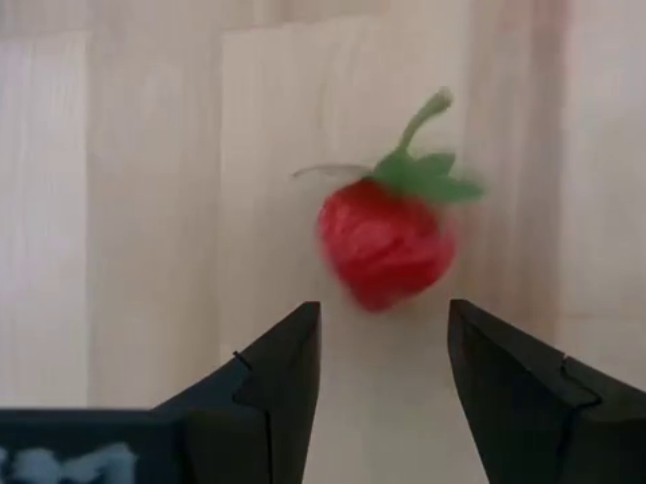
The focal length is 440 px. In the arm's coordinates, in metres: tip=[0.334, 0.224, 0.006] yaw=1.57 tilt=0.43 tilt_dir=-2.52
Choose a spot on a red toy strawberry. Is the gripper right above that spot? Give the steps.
Red toy strawberry: pixel (388, 239)
Where the gripper would land: (388, 311)
Gap right in the picture ≈ 0.003 m
Gap up in the picture ≈ 0.019 m
Picture right, in the arm's axes = (cos(yaw), sin(yaw)) = (cos(1.57), sin(1.57)) = (0.001, 1.000)
Picture up, in the arm's axes = (-sin(yaw), cos(yaw)) = (-1.000, 0.001)
Move = gap right × picture right + gap up × picture up = 0.003 × (0.001, 1.000) + 0.019 × (-1.000, 0.001) = (-0.019, 0.003) m
Target = tip + move = (0.334, 0.224) + (-0.019, 0.003) = (0.315, 0.227) m
Length of the move = √((-0.019)² + 0.003²) = 0.019 m
Lined up (within 0.02 m)? 0.019 < 0.02, so yes
